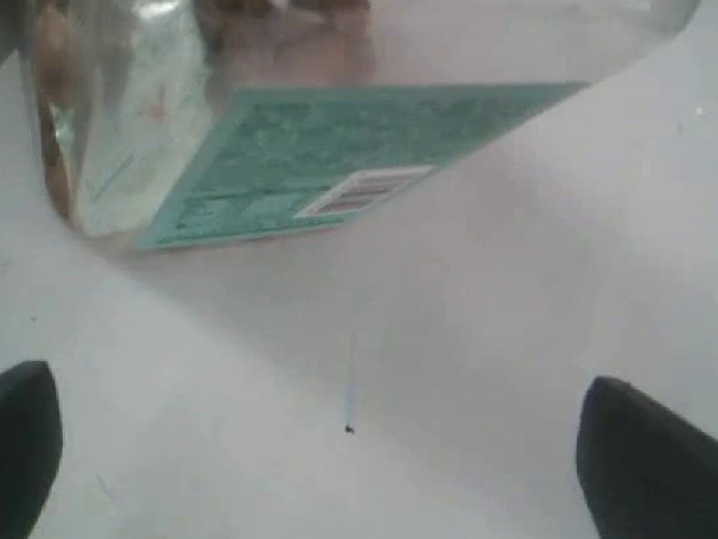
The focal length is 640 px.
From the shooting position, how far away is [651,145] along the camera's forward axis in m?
0.263

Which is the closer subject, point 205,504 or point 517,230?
point 205,504

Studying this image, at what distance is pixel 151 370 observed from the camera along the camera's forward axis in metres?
0.176

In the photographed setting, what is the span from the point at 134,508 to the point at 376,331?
85 millimetres

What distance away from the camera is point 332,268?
0.203 meters

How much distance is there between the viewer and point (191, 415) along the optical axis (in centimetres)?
17.7

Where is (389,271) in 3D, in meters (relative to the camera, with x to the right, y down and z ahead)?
(0.010, 0.001, 0.210)

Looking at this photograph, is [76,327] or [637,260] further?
[637,260]

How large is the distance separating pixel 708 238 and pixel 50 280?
9.53 inches

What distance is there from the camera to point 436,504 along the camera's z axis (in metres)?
0.200

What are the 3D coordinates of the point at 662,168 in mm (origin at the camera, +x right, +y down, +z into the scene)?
(121, -40, 263)

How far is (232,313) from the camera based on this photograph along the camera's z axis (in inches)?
7.39

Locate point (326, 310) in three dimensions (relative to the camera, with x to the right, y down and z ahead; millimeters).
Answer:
(-10, 13, 199)

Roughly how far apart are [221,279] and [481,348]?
9.0 centimetres

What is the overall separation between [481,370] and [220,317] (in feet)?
0.290

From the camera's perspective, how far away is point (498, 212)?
23.1 centimetres

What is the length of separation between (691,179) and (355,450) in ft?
0.586

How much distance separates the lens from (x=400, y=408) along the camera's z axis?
0.662 ft

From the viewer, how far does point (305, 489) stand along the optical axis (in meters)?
0.185

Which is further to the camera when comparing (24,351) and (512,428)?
(512,428)
